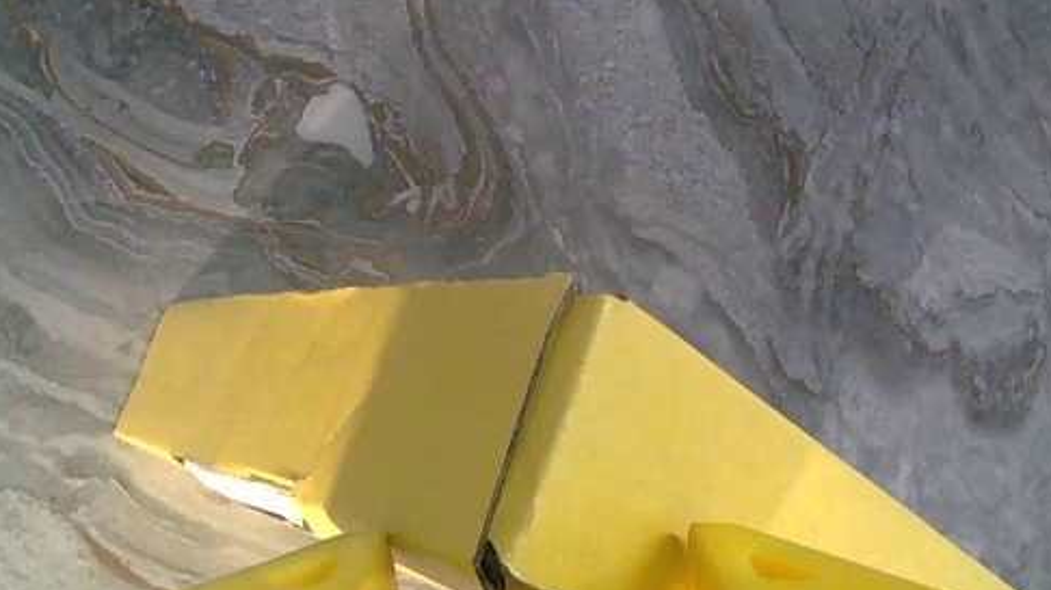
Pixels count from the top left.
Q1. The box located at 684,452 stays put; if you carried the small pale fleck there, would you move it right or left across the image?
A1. right

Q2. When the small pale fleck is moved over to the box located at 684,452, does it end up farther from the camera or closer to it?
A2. closer

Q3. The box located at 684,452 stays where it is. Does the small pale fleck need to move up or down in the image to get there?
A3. down

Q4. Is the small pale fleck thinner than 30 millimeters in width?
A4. yes

